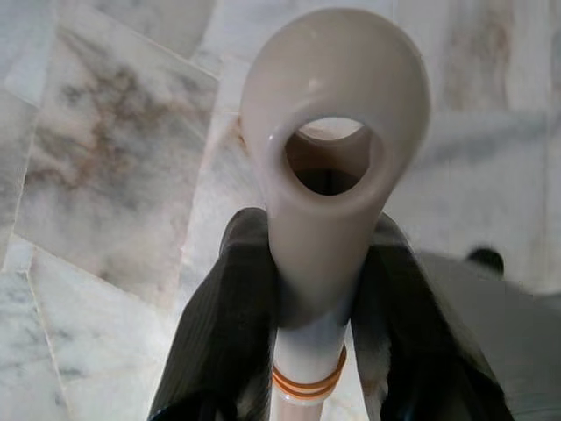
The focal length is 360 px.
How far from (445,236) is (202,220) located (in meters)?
0.446

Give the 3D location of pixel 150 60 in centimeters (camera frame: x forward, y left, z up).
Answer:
(66.7, 25.0, 28.0)

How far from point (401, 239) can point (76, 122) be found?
0.749 meters

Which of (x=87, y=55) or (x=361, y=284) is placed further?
(x=87, y=55)

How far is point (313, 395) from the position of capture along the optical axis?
0.359ft

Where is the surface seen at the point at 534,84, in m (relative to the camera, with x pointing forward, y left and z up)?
(0.649, -0.458, 0.228)

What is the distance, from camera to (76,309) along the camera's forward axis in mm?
682

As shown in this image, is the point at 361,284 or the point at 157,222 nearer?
the point at 361,284

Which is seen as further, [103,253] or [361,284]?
[103,253]

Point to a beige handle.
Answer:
(333, 132)

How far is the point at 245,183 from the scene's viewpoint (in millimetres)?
661

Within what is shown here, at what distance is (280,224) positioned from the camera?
0.212ft

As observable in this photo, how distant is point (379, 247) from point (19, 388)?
88.2 cm

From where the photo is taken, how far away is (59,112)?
0.677 metres

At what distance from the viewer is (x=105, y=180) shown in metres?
0.675

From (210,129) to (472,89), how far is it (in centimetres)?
48.6

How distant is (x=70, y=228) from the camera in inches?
26.74

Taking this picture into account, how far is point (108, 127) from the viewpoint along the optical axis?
673 millimetres
